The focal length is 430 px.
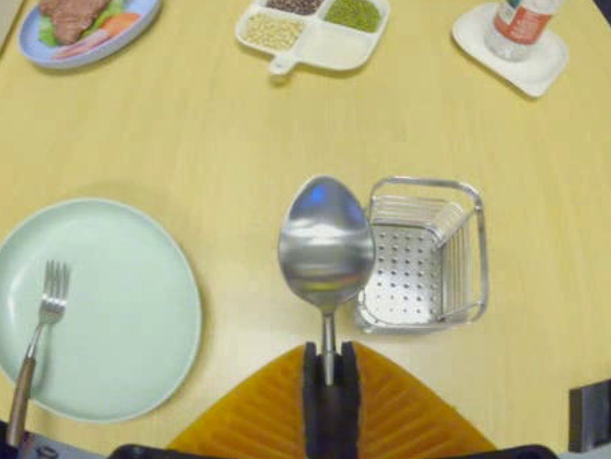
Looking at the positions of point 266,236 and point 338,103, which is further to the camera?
point 338,103

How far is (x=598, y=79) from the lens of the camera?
0.410m

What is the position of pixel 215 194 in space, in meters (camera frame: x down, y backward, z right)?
(-0.033, -0.372, -0.079)

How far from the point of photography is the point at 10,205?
359 millimetres

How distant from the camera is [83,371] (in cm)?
30.1

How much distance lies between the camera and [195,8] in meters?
0.468

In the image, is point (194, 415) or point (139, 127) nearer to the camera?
point (194, 415)

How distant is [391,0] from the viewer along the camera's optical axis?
0.467 meters

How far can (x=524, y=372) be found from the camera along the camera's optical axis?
11.91 inches

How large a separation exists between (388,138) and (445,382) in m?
0.253

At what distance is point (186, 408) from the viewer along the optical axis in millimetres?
303

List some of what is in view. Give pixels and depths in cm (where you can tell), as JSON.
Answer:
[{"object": "wire cutlery holder", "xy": [431, 254]}, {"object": "white square coaster", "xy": [516, 59], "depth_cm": 41.6}, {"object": "fork", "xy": [50, 317], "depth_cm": 31.0}, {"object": "round wooden bench", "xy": [227, 111], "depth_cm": 40.5}, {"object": "white divided dish", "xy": [318, 47], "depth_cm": 42.0}, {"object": "blue plate", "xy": [141, 22], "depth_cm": 42.0}]

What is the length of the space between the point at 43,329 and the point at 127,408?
0.105m

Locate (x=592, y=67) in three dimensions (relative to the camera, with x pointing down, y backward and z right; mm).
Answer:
(-222, -418, 364)

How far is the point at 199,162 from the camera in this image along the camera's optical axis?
38.3cm

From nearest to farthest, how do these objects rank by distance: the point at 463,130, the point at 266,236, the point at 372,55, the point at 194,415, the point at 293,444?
the point at 293,444 < the point at 194,415 < the point at 266,236 < the point at 463,130 < the point at 372,55

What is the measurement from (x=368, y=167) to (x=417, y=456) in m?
0.321

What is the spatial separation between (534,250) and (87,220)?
386 millimetres
